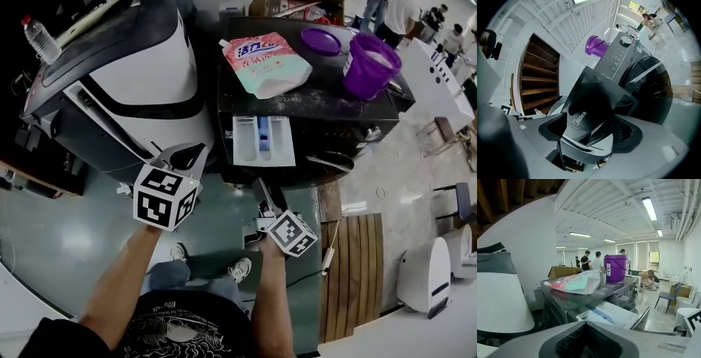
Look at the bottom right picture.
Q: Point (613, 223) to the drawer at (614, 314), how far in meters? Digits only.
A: 3.42
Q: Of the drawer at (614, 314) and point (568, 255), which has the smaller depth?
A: drawer at (614, 314)
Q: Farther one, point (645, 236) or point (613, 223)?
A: point (645, 236)
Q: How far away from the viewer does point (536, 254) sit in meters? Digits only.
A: 1.20
